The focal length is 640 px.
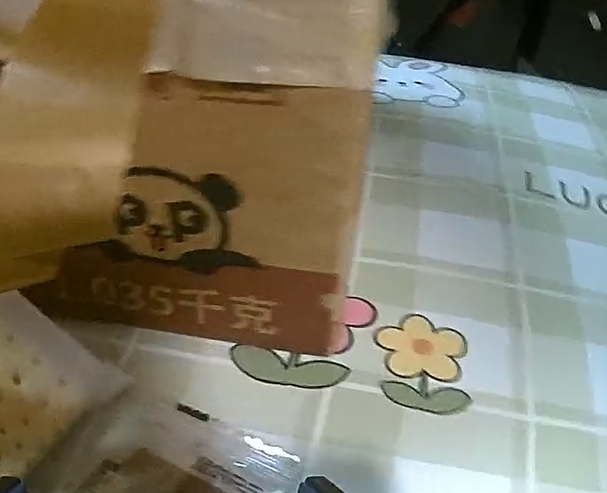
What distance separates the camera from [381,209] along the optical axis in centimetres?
27.2

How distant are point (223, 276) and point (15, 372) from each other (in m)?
0.065

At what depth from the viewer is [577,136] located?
1.134 feet

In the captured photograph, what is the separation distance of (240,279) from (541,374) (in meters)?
0.106

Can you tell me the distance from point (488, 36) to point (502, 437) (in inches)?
46.76

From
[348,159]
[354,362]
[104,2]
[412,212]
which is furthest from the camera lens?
[412,212]

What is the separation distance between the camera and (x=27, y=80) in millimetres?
118

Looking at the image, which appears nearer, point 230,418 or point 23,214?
point 23,214

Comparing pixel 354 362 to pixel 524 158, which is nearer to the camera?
pixel 354 362

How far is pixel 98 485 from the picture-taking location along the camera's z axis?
0.161 metres

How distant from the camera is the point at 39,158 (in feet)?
0.376

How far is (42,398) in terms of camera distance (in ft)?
0.526

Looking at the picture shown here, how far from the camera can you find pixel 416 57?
1394 mm

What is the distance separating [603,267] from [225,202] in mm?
170

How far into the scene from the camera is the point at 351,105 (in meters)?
0.149

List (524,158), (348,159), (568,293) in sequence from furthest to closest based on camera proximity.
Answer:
(524,158)
(568,293)
(348,159)

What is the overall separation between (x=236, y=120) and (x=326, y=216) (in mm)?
34

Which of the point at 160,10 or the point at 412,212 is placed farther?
the point at 412,212

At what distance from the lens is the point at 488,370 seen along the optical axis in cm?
20.6

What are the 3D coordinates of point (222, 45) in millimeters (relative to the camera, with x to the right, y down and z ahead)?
(-17, -45, 141)

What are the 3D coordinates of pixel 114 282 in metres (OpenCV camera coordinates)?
(-0.058, 0.011, 0.194)

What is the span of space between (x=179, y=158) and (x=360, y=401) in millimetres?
89

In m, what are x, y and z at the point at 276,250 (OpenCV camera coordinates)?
(-0.007, 0.001, 0.178)
